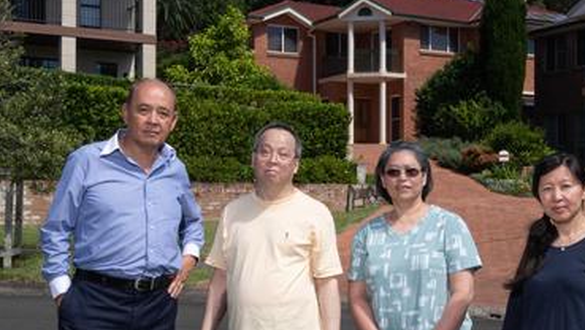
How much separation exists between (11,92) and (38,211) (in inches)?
205

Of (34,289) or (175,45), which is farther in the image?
(175,45)

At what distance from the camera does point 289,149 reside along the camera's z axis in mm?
4371

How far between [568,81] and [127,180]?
112 ft

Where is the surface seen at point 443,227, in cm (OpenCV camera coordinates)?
(67, 28, 428)

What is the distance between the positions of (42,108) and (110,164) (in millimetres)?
11065

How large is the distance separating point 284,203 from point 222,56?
105 ft

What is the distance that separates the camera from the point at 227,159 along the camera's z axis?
22.7m

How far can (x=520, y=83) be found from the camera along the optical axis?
3375cm

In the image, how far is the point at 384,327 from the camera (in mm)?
4259

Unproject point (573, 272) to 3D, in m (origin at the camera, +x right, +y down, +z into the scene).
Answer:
(1.10, 0.42, 3.77)

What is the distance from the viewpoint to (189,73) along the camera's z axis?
36.3 meters

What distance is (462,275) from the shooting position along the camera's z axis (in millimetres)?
4194

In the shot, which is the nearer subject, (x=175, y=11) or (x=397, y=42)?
(x=397, y=42)

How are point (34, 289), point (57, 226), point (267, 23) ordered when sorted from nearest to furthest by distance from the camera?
point (57, 226) < point (34, 289) < point (267, 23)

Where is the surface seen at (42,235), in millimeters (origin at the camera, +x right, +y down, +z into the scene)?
(-1181, 333, 4686)

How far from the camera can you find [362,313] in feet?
14.2

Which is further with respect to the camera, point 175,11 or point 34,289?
point 175,11

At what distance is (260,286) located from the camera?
14.1 ft

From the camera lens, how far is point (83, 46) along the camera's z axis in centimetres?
3139

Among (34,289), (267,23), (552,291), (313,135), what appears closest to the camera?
(552,291)

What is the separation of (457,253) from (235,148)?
1922cm

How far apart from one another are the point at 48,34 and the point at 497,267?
18143 millimetres
